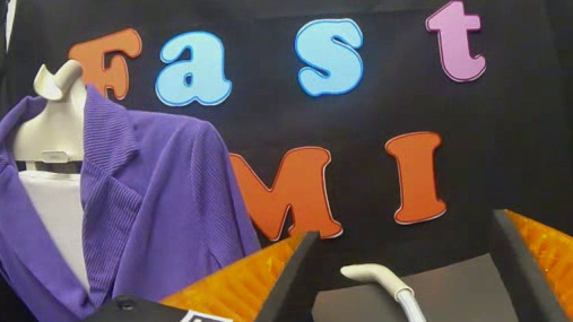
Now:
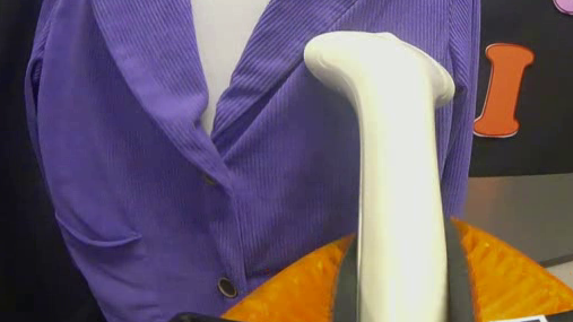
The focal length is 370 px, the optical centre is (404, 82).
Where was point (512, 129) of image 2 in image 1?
[439, 209]
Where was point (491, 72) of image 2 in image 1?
[397, 166]
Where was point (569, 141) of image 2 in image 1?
[507, 204]
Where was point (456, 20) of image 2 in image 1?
[208, 231]
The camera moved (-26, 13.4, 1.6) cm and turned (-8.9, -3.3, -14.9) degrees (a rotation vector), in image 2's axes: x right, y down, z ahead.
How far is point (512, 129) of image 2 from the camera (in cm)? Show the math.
Same point in image 1: (439, 209)
Lens distortion: too large to triangulate
Estimated depth ≈ 109.1 cm
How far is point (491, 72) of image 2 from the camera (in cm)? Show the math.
Same point in image 1: (397, 166)
Lens distortion: too large to triangulate
Estimated depth ≈ 106.2 cm
